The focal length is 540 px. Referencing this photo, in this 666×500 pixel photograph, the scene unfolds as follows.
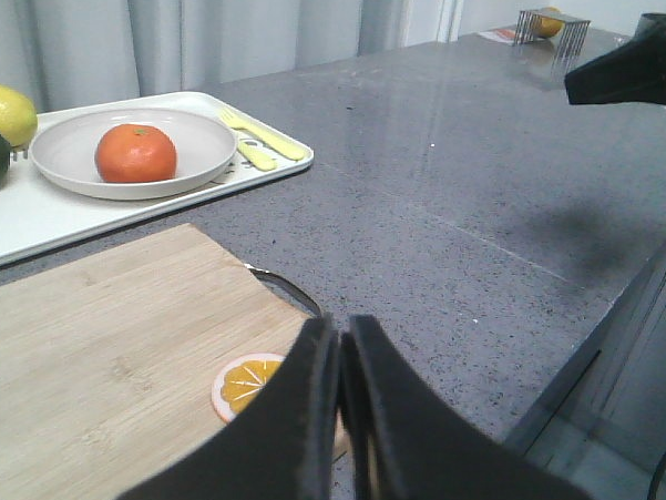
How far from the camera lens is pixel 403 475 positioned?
0.211ft

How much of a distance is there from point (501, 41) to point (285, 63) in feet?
1.98

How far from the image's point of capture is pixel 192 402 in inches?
12.13

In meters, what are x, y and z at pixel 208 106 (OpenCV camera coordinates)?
(-0.169, -0.194, 0.735)

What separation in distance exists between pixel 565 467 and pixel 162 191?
1.20 metres

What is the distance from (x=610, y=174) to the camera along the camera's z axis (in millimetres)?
659

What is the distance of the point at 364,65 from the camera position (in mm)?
991

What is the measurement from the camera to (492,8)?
132.3 centimetres

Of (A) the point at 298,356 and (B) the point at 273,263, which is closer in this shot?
(A) the point at 298,356

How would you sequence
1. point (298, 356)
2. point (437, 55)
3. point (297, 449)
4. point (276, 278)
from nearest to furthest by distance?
point (297, 449) → point (298, 356) → point (276, 278) → point (437, 55)

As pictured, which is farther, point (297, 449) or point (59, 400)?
point (59, 400)

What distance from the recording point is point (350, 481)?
289 mm

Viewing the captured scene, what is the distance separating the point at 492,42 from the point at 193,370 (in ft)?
3.82

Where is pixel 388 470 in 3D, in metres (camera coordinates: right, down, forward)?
(0.007, 0.026, 0.067)

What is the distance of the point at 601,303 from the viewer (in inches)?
17.39

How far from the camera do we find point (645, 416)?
4.048 feet

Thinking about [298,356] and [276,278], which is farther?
[276,278]

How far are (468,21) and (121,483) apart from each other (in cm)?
128.0

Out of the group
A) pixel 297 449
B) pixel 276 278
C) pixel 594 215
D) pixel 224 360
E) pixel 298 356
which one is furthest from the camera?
pixel 594 215

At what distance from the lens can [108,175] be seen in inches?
19.33

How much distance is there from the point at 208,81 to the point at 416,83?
0.35 m

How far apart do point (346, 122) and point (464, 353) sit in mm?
444

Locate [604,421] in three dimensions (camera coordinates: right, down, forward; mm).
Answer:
(645, 407, 1314)
